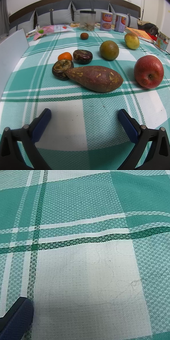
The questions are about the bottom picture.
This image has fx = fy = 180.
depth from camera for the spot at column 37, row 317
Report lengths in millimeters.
112 mm
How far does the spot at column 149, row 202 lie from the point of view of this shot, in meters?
0.162 m
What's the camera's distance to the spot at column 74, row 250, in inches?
5.5 in
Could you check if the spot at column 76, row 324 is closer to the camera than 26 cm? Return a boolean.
True
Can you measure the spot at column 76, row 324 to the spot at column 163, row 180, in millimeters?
183 mm
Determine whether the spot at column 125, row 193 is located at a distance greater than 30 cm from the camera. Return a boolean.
False
